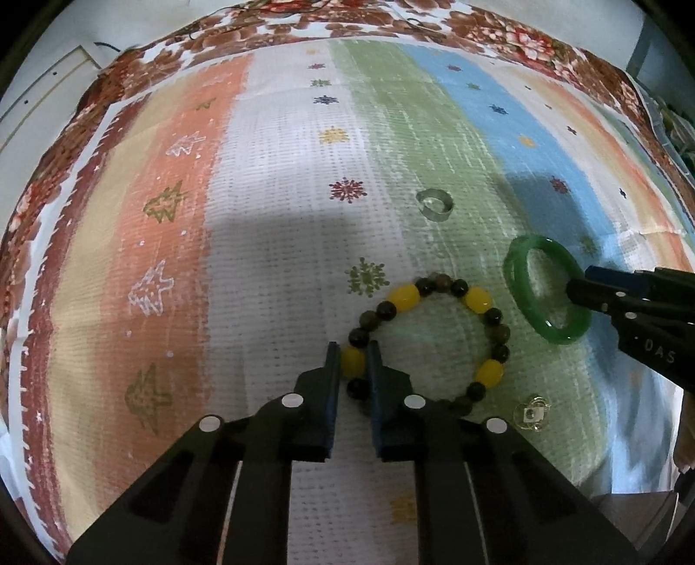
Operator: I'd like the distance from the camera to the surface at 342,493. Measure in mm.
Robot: 91 millimetres.
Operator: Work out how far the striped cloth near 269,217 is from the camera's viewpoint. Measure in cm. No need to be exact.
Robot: 15 centimetres.
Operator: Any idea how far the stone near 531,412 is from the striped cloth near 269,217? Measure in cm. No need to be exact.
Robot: 18 centimetres.
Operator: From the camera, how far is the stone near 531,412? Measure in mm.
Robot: 106 millimetres.
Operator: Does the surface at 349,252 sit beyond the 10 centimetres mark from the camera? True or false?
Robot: True.
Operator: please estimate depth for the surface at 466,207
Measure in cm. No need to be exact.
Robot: 16 centimetres.
